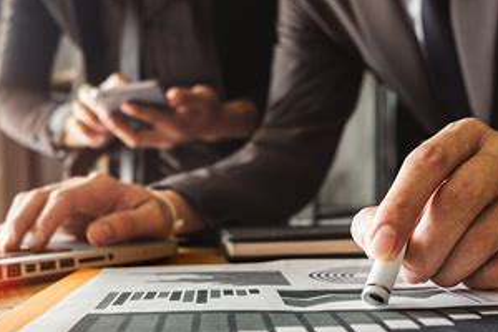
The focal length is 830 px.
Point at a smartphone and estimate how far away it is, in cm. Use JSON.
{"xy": [135, 97], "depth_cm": 99.9}
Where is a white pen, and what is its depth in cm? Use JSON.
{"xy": [382, 281], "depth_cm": 44.2}
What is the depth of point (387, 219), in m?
0.445
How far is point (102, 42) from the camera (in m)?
1.377
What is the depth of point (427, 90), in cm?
87.7
